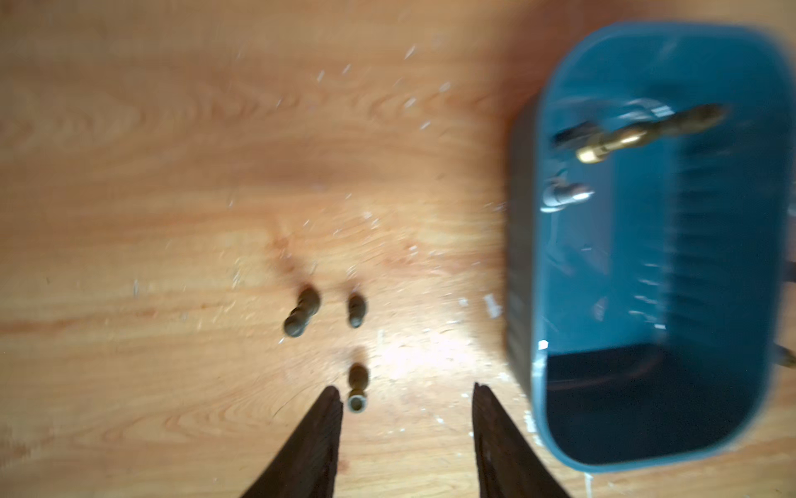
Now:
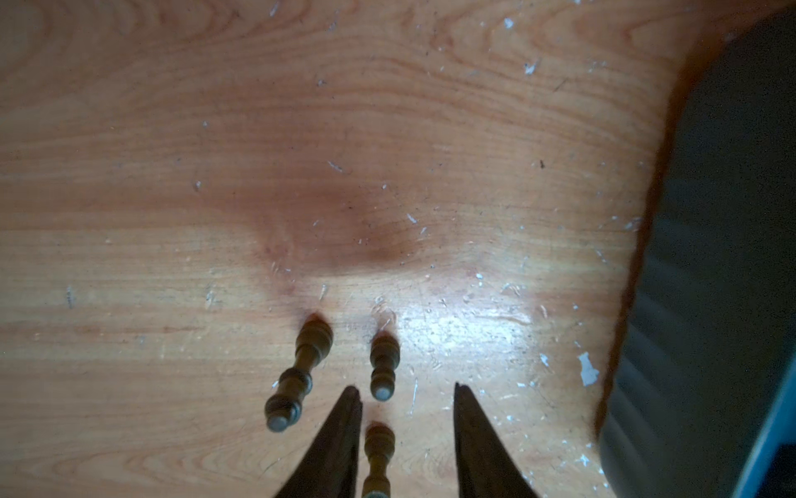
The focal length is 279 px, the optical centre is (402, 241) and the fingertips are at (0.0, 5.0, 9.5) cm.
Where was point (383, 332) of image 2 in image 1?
[355, 293]
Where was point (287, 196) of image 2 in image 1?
[288, 207]
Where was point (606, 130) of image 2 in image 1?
[473, 154]
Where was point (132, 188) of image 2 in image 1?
[186, 209]
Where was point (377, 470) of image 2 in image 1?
[358, 389]
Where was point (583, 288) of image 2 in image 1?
[479, 250]
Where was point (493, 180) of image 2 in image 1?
[413, 187]
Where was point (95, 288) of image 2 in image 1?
[154, 281]
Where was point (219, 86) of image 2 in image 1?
[246, 145]
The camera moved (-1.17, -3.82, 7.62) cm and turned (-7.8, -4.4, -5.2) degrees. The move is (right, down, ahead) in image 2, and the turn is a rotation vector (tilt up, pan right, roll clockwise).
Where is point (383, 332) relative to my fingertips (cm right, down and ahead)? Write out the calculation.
Match in image 1: (355, 293)
Lens distortion: small
With the camera's turn undone = (355, 293) rotated by (7.8, 4.4, 5.2) degrees = (375, 251)
Disparity in y = 251 − 332 = -81 px
Pixels from centre = 251 − 241 = 10 px
Depth = (focal length × move down − pixels from centre × move ahead) ÷ disparity = (279 × (-3.82) − 10 × 7.62) ÷ (-81) = (-1065.78 − 76.2) ÷ (-81) = -1141.98 ÷ (-81) = 14.1 cm
Right of the camera ≈ -1.0 cm
Down from the camera ≈ 4.4 cm
Offset = (right, down, depth) − fingertips = (-1.0, 4.4, 14.1) − (0.0, 5.0, 9.5) = (-1.0, -0.6, 4.6) cm
Is that point where the fingertips would close? no
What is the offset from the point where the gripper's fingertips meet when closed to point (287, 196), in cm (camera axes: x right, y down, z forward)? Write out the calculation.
Match in image 1: (288, 207)
Lens distortion: small
With the camera's turn undone = (288, 207) rotated by (7.8, 4.4, 5.2) degrees = (315, 160)
Disparity in y = 160 − 196 = -36 px
Pixels from centre = 160 − 241 = -81 px
Depth = (focal length × move down − pixels from centre × move ahead) ÷ disparity = (279 × (-3.82) − (-81) × 7.62) ÷ (-36) = (-1065.78 − (-617.22)) ÷ (-36) = -448.56 ÷ (-36) = 12.5 cm
Right of the camera = (x − centre x) × depth ÷ focal length = (287 − 402) × 12.5 ÷ 279 = -5.2 cm
Down from the camera = (y − centre y) × depth ÷ focal length = (196 − 241) × 12.5 ÷ 279 = -2.0 cm
Offset = (right, down, depth) − fingertips = (-5.2, -2.0, 12.5) − (0.0, 5.0, 9.5) = (-5.2, -7.0, 3.0) cm
Is that point where the fingertips would close? no
